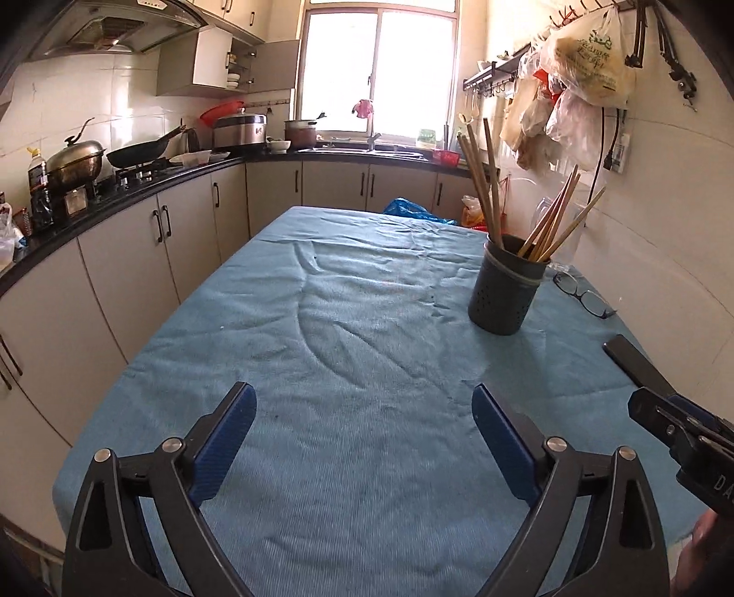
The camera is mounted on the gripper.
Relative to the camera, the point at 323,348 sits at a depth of 10.4 inches.
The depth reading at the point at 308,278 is 14.5 inches.
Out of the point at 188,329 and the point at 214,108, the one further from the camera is the point at 214,108.
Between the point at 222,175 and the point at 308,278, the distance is 47.6 inches.
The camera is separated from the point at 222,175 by 46.5 inches.
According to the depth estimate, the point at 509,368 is 10.3 inches from the camera.
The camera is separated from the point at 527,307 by 11.4 inches.
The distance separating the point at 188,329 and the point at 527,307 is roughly 14.9 inches.
